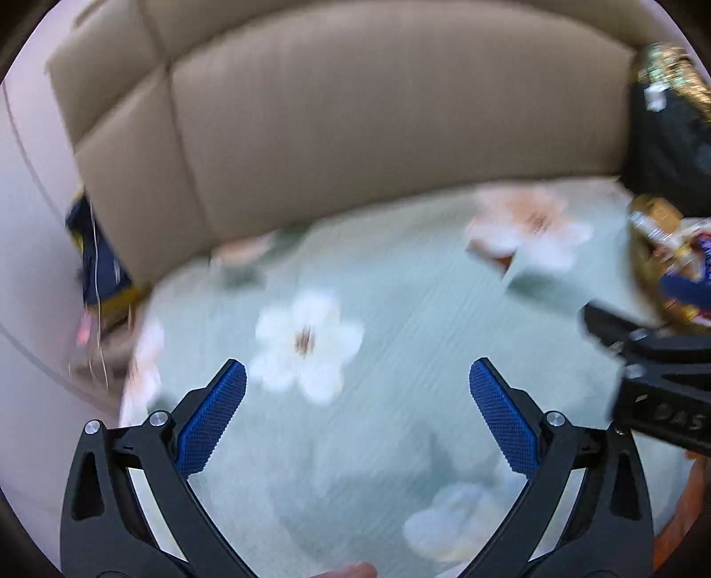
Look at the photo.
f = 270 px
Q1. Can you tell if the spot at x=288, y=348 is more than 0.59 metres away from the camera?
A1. no

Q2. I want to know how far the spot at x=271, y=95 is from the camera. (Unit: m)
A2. 0.265 metres

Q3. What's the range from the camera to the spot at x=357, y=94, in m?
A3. 0.277 metres

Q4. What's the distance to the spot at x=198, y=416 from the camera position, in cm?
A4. 7.0 centimetres

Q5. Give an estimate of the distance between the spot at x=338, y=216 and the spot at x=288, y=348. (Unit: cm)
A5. 20.9 centimetres

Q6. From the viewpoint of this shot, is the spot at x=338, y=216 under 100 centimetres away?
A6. yes

